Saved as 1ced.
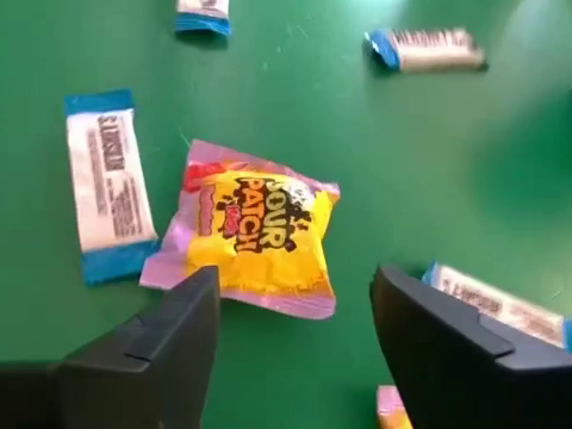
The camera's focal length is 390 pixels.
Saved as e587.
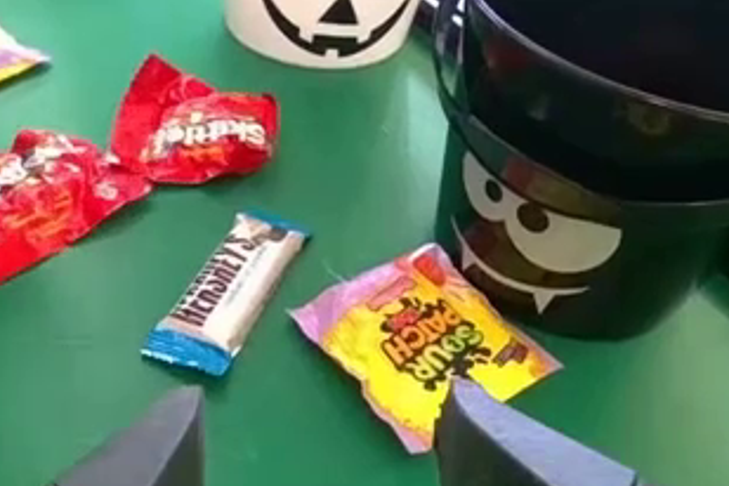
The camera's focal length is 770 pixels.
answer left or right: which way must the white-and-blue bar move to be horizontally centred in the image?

right

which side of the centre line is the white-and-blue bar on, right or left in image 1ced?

left

